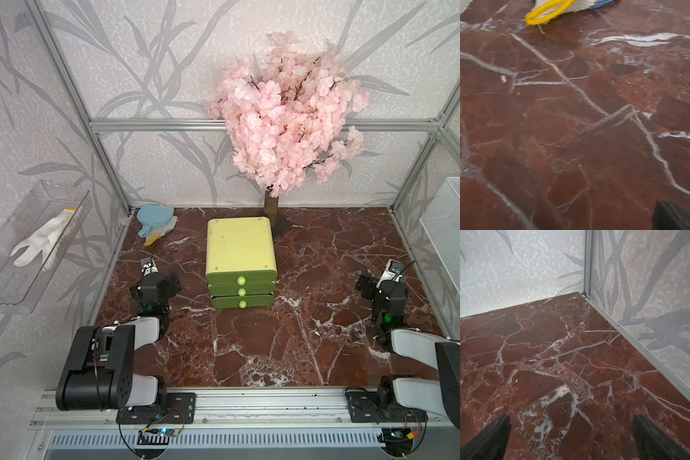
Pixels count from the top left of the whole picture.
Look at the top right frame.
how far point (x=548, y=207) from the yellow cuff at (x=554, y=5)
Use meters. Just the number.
0.186
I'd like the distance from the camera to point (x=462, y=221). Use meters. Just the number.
0.159
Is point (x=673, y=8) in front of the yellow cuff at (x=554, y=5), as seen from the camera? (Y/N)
N
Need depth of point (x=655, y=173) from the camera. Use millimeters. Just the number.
190
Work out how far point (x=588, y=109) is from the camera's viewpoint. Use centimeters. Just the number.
21.1
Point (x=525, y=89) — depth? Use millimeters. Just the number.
215
